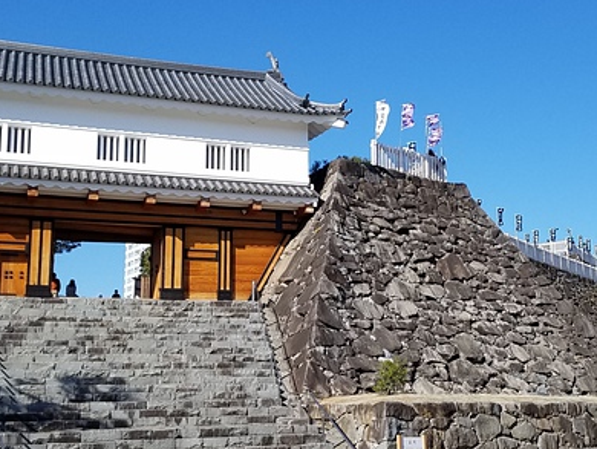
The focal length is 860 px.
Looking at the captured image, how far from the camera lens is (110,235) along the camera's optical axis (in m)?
23.2

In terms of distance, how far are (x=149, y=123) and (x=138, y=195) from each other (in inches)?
95.2

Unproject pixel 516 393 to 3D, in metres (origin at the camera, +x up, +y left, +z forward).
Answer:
(-4.01, -5.19, 20.19)

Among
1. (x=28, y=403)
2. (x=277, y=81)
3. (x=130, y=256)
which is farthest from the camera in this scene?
(x=130, y=256)

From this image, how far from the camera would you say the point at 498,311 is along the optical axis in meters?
22.9

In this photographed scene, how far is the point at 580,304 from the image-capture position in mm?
28147

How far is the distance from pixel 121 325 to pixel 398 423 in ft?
23.8

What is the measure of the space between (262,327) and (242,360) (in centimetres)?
222

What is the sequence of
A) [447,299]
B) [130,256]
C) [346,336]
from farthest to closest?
1. [130,256]
2. [447,299]
3. [346,336]

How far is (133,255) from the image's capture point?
3574 cm

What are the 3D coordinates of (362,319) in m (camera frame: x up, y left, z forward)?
(-2.17, -1.46, 19.64)

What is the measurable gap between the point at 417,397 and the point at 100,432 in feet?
17.1

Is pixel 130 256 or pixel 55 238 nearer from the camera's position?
pixel 55 238

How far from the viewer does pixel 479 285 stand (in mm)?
23425

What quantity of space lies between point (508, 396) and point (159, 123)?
1144 cm

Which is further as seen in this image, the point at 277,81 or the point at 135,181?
the point at 277,81

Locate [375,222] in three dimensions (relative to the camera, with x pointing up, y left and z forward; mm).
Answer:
(40, -2081, 23047)

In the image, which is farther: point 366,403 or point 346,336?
point 346,336

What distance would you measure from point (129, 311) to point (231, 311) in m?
2.37

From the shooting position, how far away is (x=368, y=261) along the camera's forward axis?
21598 mm

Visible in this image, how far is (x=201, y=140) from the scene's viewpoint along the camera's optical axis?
2322 centimetres

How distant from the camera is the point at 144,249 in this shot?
1336 inches

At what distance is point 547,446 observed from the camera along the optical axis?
1552 cm
